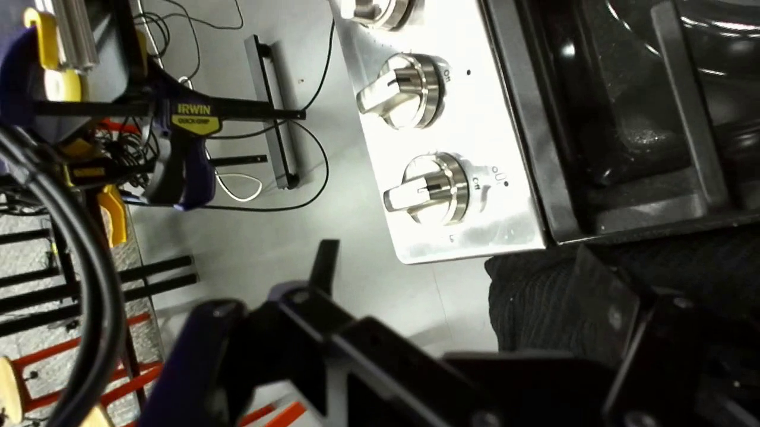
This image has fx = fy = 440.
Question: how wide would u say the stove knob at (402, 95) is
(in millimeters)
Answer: 52

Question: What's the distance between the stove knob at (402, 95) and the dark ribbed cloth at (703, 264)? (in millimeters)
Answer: 186

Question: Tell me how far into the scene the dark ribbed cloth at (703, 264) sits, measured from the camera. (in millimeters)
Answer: 219

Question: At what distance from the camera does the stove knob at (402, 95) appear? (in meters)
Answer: 0.271

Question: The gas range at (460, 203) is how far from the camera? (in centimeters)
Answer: 27.8

